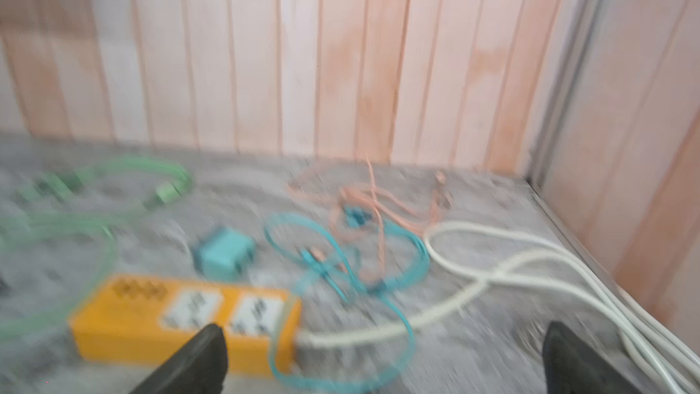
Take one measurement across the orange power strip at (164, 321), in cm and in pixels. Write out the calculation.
Physical span ≈ 15.1 cm
Opposite edges: (77, 314), (274, 331)
Span in pixels = √((274 - 77)² + (331 - 314)²) = 198 px
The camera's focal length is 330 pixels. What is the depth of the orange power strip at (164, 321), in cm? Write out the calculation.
Depth = focal length × physical span / span in pixels = 330 × 15.1 / 198 = 25.2 cm
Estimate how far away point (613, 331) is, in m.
0.329
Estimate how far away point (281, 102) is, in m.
0.573
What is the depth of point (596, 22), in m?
0.513
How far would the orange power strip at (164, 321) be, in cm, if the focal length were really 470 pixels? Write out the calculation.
Depth = focal length × physical span / span in pixels = 470 × 15.1 / 198 = 35.8 cm
